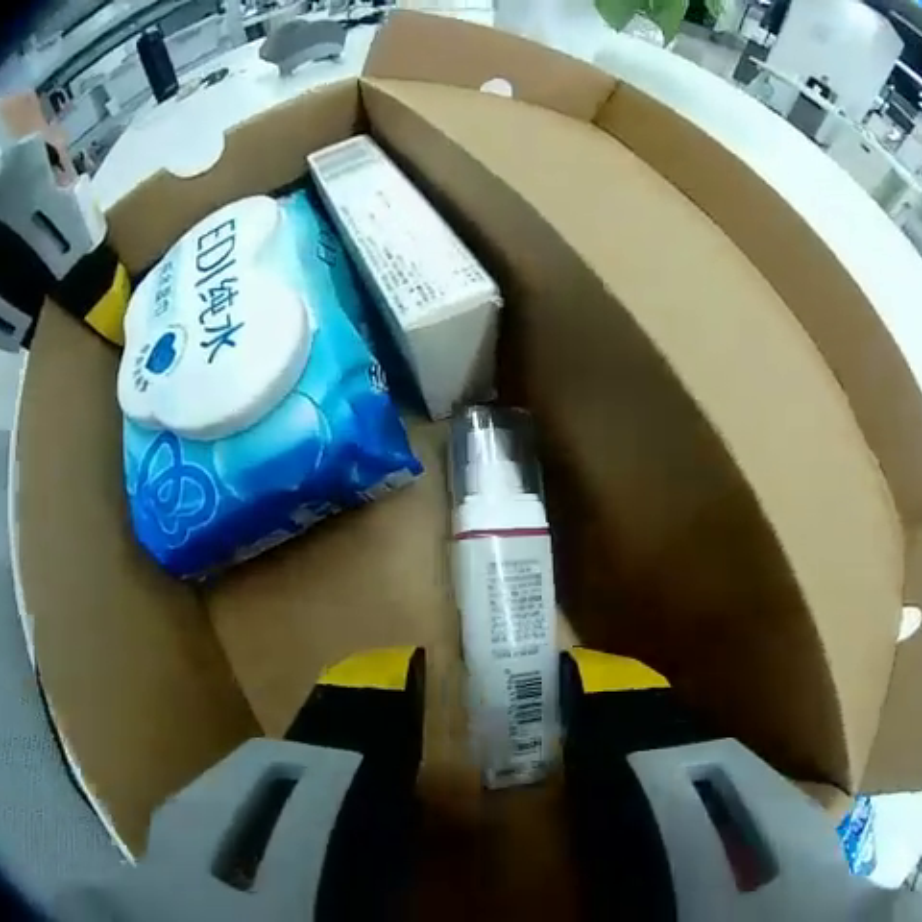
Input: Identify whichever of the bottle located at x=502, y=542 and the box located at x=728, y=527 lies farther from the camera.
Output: bottle
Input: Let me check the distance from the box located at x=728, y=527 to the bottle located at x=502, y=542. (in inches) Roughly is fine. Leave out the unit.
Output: 2
